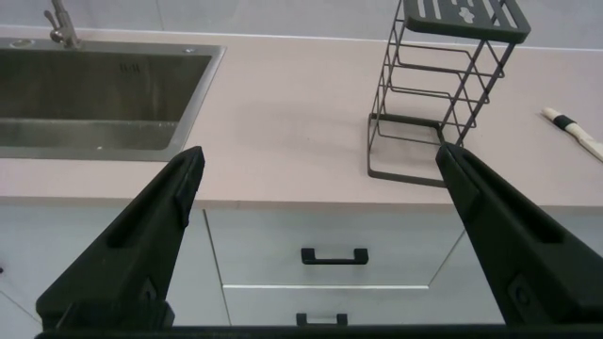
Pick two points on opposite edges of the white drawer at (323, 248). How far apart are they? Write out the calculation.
Real size ≈ 35.8 cm
Opposite edges: (213, 247), (451, 250)
Size in the image = √((451 - 213)² + (250 - 247)²) = 238 px
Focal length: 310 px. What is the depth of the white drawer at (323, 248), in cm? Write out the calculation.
Depth = focal length · real size / size in the image = 310 · 35.8 / 238 = 46.6 cm
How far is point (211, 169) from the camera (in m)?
0.397
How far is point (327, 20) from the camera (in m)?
0.766
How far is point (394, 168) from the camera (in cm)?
41.5
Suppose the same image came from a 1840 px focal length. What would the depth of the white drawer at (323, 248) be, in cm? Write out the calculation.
Depth = focal length · real size / size in the image = 1840 · 35.8 / 238 = 276.8 cm
